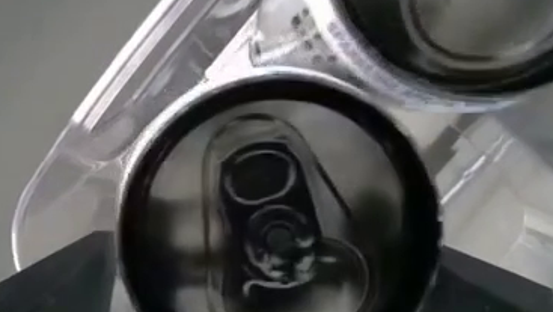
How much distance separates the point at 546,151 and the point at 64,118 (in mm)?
242

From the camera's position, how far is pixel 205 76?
0.240m

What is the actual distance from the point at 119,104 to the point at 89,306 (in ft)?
0.539

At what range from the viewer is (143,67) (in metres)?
0.235

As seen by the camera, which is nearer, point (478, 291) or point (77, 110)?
point (478, 291)

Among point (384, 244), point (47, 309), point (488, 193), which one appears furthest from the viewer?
point (488, 193)

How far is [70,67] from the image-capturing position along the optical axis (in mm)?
231

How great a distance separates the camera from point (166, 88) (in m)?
0.239

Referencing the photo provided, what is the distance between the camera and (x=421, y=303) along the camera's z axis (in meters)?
0.091

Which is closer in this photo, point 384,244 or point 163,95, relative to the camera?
point 384,244

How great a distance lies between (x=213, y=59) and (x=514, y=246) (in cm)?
18.1

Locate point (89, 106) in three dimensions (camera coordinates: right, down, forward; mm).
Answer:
(-93, -25, 234)

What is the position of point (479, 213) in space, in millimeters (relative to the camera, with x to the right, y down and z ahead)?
(102, 29, 261)

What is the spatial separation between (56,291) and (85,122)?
178 millimetres

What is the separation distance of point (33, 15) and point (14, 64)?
1.00 inches

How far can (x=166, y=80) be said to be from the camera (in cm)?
23.9

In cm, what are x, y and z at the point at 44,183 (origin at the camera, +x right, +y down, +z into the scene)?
(-11.8, 1.4, 23.4)

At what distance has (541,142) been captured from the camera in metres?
0.261

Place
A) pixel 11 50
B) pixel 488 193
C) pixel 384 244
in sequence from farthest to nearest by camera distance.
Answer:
pixel 488 193 > pixel 11 50 > pixel 384 244

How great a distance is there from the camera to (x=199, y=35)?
9.38 inches

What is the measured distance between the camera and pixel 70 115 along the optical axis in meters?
0.233

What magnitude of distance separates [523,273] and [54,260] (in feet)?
0.825

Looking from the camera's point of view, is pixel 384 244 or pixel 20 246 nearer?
pixel 384 244
